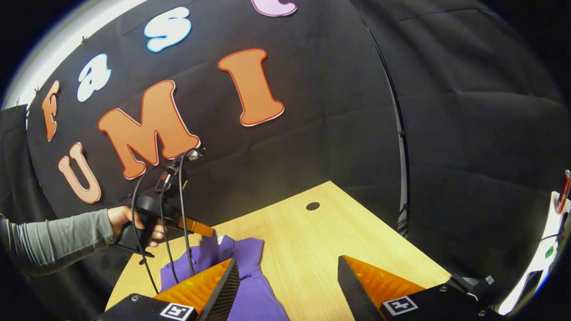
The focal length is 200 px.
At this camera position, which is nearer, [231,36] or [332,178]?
[231,36]

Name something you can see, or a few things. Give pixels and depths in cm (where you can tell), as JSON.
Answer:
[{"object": "grey sleeve", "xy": [57, 239]}, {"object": "cloth", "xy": [249, 307], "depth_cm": 32.5}]

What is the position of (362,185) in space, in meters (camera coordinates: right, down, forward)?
(0.359, 0.129, 0.873)

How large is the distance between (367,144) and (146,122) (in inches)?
32.96

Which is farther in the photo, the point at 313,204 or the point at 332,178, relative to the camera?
the point at 332,178

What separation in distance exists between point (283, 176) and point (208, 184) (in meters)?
0.296

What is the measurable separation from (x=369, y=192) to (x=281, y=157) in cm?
48.3

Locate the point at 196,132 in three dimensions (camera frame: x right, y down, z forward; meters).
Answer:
(-0.293, -0.112, 0.608)

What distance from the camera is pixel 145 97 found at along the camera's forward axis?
50.5 centimetres

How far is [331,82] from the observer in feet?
2.170

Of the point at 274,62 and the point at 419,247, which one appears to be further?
the point at 419,247

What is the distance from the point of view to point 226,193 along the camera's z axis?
74.9cm

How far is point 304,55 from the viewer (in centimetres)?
59.9

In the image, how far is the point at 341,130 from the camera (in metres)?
0.750

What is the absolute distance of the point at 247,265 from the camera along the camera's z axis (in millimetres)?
468

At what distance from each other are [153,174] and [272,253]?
53.0 centimetres

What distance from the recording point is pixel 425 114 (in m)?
0.617

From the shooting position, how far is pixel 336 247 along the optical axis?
0.478 meters
